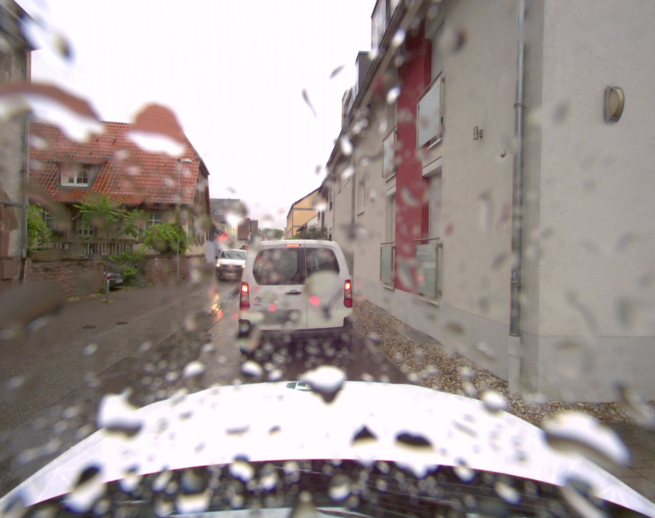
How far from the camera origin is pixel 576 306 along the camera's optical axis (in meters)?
3.87

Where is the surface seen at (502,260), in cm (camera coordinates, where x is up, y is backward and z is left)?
(-1, -441, -218)

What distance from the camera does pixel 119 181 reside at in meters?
18.7

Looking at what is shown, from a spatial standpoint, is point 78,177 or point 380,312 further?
point 78,177

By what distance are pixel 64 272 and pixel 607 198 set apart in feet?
41.4

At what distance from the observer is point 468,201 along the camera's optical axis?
17.1 feet

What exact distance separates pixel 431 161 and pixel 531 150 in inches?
109

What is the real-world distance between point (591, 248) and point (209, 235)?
31.9 meters

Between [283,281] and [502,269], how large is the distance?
9.62ft

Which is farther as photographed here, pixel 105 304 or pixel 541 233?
pixel 105 304

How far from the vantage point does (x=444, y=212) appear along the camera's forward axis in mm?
5955

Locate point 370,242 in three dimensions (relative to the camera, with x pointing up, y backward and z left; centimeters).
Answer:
(55, -1116, -138)

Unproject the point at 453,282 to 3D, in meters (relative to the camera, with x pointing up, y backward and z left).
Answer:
(-0.37, -5.66, -2.02)

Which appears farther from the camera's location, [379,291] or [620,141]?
[379,291]

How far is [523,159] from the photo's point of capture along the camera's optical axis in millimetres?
3995

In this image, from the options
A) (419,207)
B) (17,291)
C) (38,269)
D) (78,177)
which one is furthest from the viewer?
(78,177)

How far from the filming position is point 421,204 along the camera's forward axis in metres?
7.02

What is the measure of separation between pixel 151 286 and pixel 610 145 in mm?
15860

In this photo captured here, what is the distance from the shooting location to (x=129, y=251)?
55.0 ft

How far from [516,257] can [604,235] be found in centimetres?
92

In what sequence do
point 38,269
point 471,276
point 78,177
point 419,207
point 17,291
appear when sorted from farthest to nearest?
point 78,177 > point 38,269 > point 17,291 > point 419,207 > point 471,276

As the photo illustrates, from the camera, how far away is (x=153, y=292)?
42.1 feet

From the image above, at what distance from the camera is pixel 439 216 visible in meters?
6.17
